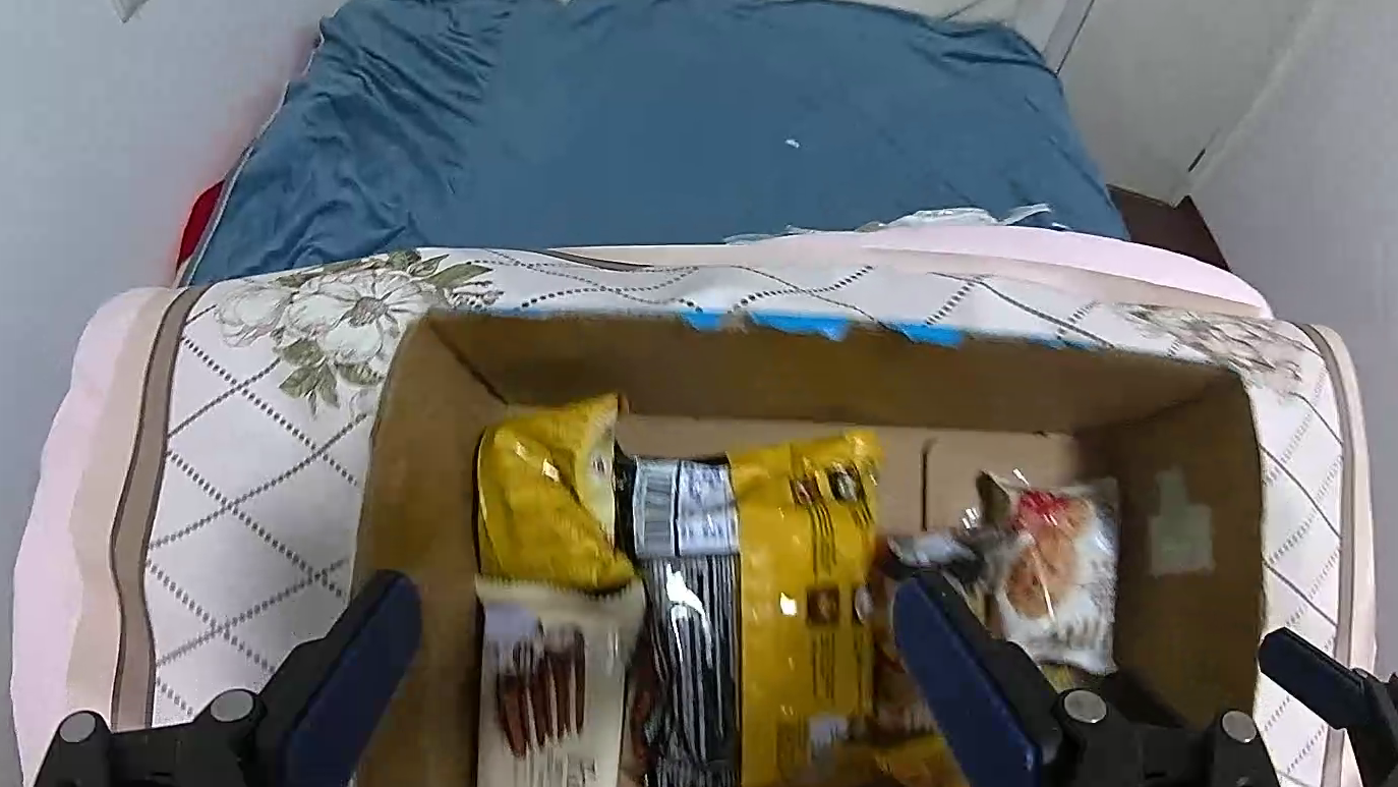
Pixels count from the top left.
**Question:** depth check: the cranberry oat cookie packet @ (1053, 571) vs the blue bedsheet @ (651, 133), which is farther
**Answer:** blue bedsheet

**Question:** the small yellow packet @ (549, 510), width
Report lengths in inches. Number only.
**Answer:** 2.1

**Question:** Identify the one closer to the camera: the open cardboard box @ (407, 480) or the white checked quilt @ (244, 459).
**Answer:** open cardboard box

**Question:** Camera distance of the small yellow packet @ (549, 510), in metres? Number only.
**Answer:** 0.223

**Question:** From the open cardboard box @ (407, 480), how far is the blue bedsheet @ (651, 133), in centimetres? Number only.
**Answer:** 81.4

